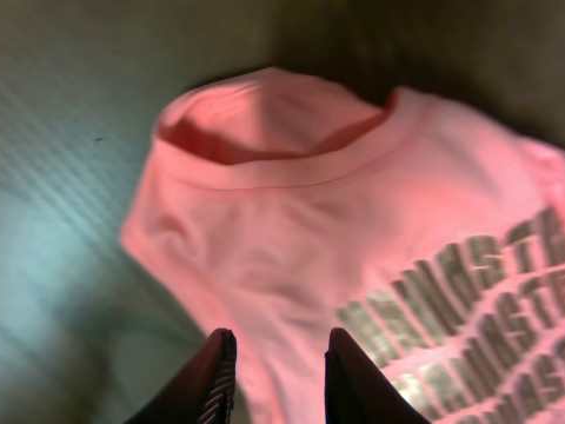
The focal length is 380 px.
> Say the depth of the point at <452, 66>. Answer in metres. Return JSON.
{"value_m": 0.225}
> Would the point at <108, 90> be more than 0.11 m from the camera in this shot? Return JSON.
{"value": true}
> What is the distance between the camera and the point at <351, 355>, in metres? Return JSON.
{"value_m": 0.077}
> Need to know the nearer one: the point at <197, 333> or the point at <191, 103>. Return JSON.
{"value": "point at <191, 103>"}
> farther from camera: the point at <556, 194> or the point at <67, 125>? Return JSON.
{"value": "point at <556, 194>"}
> Can you measure the point at <191, 103> to the point at <67, 125>, in metres? Return JSON.
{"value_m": 0.064}
> need distance the point at <452, 66> to the point at <351, 355>
Answer in metres. Return JSON.
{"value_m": 0.205}
